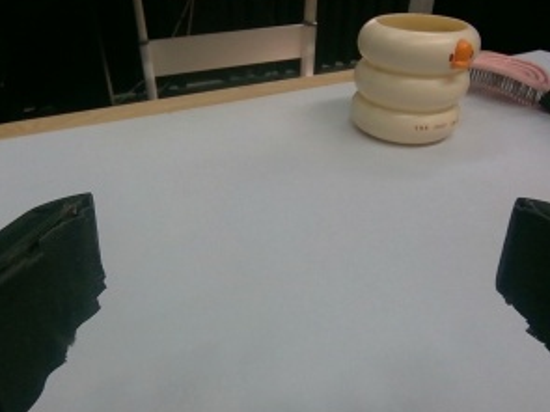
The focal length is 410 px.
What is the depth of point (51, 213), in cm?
7.8
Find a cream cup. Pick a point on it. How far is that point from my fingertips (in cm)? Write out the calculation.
Where the fingertips would meet: pixel (295, 223), depth ≈ 11.4 cm
Cream cup: pixel (411, 81), depth ≈ 34.0 cm
Ahead = object depth - fingertip depth = 34.0 - 11.4 = 22.6 cm
Right of the fingertips ≈ 11.7 cm
Down from the fingertips ≈ -10.5 cm
Distance = sqrt(ahead^2 + right^2 + down^2) = sqrt(22.6^2 + 11.7^2 + (-10.5)^2) = 27.5 cm
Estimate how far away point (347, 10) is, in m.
2.28
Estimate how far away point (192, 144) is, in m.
0.38
